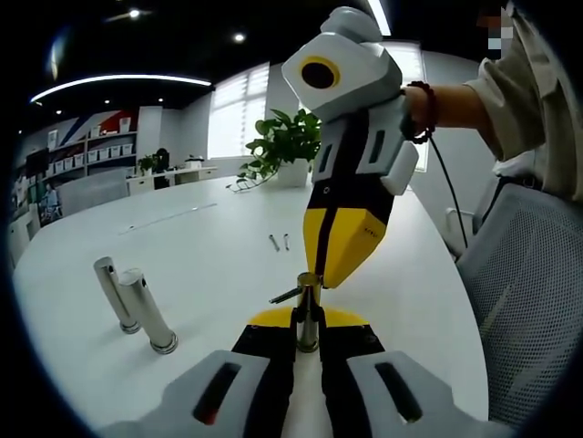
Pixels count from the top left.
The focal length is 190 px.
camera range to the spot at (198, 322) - 12.9 centimetres
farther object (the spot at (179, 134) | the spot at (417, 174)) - The spot at (179, 134)
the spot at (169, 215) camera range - 39.4 centimetres
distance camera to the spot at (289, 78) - 11.4 centimetres
